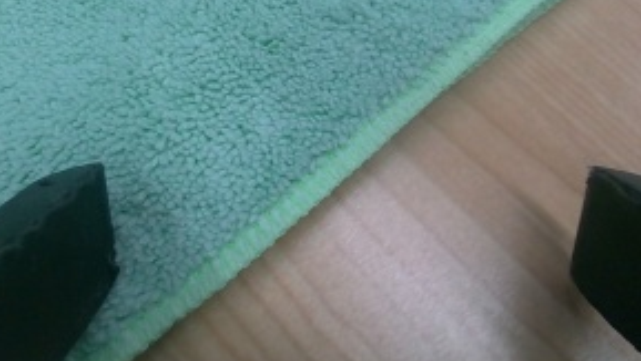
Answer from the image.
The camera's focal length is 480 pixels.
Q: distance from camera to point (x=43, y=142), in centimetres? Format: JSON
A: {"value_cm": 9.0}
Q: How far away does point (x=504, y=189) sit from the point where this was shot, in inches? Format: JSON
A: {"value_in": 4.2}
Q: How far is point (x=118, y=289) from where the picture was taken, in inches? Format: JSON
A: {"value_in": 3.2}
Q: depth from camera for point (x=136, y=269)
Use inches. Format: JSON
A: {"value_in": 3.3}
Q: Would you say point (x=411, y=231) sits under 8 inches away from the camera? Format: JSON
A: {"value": true}
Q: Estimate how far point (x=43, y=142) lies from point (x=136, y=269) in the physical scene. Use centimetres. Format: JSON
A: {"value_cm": 3.2}
